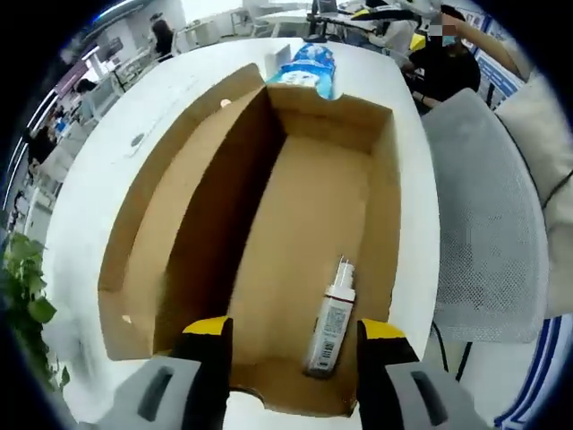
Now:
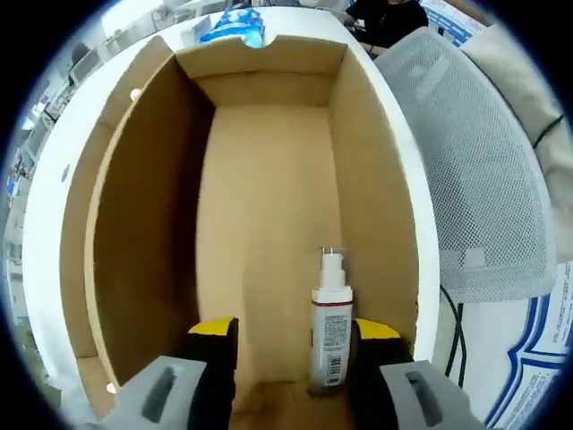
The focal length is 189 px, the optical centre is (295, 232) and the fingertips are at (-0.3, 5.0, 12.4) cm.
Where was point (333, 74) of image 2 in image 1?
[378, 132]
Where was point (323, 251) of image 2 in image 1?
[341, 260]
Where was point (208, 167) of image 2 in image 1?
[271, 181]
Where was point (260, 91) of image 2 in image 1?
[324, 131]
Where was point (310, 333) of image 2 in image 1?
[315, 321]
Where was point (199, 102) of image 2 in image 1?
[275, 128]
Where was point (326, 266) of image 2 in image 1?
[340, 271]
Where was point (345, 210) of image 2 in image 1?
[365, 234]
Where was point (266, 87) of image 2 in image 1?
[329, 129]
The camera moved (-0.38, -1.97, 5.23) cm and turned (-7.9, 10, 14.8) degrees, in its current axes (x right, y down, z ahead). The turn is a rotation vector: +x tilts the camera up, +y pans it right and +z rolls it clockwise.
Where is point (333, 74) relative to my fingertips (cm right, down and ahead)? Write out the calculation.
Same point in image 1: (378, 132)
Lens distortion: too large to triangulate
Depth ≈ 13.0 cm
Right of the camera ≈ 3.6 cm
Down from the camera ≈ -15.1 cm
From the fingertips = (right, down, depth) − fingertips = (3.6, -15.1, 13.0) − (-0.3, 5.0, 12.4) = (3.9, -20.1, 0.6) cm
Between the fingers? no
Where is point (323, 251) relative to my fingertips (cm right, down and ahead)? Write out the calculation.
Same point in image 1: (341, 260)
Lens distortion: small
Without the rotation = (341, 260) rotated by (7.9, -10, -14.8) degrees = (309, 226)
Parallax in y = 226 − 251 = -25 px
Pixels from centre = 226 − 232 = -6 px
Depth = (focal length × move down − pixels from centre × move ahead) ÷ parallax = (189 × (-1.97) − (-6) × 5.23) ÷ (-25) = (-372.33 − (-31.38)) ÷ (-25) = -340.95 ÷ (-25) = 13.6 cm
Right of the camera = (x − centre x) × depth ÷ focal length = (323 − 295) × 13.6 ÷ 189 = 2.0 cm
Down from the camera = (y − centre y) × depth ÷ focal length = (251 − 232) × 13.6 ÷ 189 = 1.4 cm
From the fingertips = (right, down, depth) − fingertips = (2.0, 1.4, 13.6) − (-0.3, 5.0, 12.4) = (2.3, -3.6, 1.2) cm
Between the fingers? no
